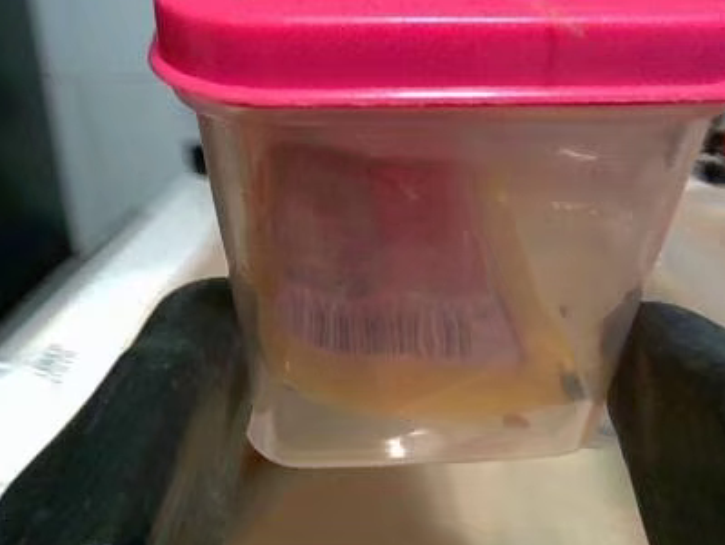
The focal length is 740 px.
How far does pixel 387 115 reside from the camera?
0.068m

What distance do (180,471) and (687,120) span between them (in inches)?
2.28

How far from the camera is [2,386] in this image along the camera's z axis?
0.249 meters

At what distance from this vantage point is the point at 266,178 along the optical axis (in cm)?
7.5

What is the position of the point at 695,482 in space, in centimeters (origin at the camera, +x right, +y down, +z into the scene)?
(3.3, 2.1, 7.4)

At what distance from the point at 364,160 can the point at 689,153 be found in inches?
1.31

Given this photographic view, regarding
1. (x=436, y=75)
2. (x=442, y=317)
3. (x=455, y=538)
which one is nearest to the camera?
(x=436, y=75)

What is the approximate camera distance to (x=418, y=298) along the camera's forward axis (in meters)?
0.087

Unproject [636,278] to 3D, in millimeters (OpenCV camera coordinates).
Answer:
(31, 1, 84)

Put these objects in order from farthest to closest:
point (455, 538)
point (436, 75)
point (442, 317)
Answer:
1. point (455, 538)
2. point (442, 317)
3. point (436, 75)

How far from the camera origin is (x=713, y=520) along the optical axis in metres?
0.069

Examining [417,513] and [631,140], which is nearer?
[631,140]

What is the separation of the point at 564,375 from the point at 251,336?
4.0 centimetres

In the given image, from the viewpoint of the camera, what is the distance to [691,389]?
0.077 metres

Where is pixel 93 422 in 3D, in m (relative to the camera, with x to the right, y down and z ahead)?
(-0.023, 0.013, 0.065)

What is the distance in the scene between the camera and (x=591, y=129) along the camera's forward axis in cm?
7.1

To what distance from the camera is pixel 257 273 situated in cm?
8.4

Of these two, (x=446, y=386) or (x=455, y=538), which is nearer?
(x=446, y=386)

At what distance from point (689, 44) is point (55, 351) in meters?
0.258

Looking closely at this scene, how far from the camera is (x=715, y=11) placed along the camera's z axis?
0.065m

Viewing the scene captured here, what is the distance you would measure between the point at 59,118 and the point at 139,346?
0.564m
